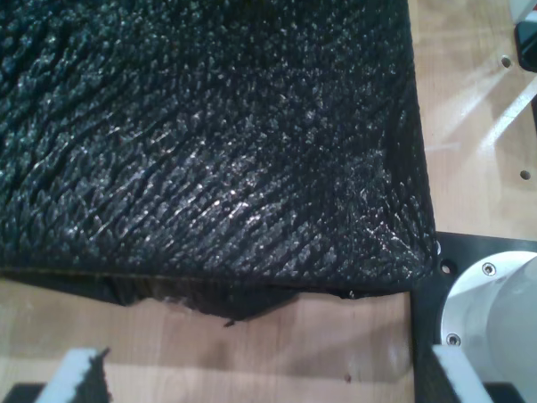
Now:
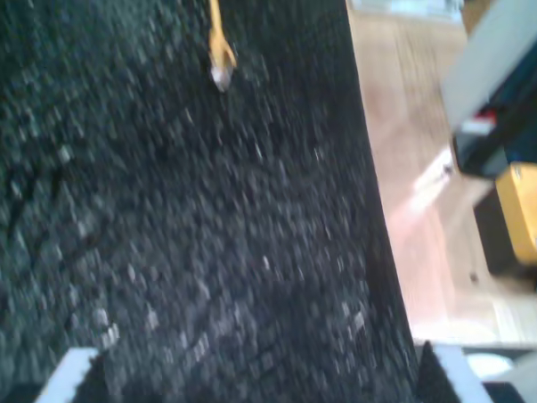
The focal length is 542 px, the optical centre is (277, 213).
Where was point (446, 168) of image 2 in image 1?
[504, 61]
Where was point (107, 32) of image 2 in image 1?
out of view
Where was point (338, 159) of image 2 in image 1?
[369, 26]
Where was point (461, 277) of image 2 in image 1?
[511, 174]
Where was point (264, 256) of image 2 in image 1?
[275, 119]
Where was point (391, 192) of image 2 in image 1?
[438, 84]
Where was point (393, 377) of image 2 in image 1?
[405, 245]
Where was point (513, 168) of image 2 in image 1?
out of view
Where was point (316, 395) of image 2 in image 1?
[318, 256]
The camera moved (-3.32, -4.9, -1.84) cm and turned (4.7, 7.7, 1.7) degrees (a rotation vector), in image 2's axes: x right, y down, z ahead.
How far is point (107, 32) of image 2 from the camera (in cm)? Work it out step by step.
Match in image 1: out of view, so can't triangulate
Depth ~ 36.9 cm
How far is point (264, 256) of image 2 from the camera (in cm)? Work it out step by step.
Match in image 1: (275, 119)
Lens distortion: small
Without the rotation = (275, 119) rotated by (-4.7, -7.7, -1.7) degrees = (200, 165)
Shift in y = 165 - 256 = -91 px
Pixels from centre = 165 - 213 = -48 px
Depth = (focal length * move down - pixels from centre * move ahead) / shift = (542 * (-4.9) - (-48) * (-1.84)) / (-91) = (-2655.8 - 88.32) / (-91) = -2744.12 / (-91) = 30.2 cm
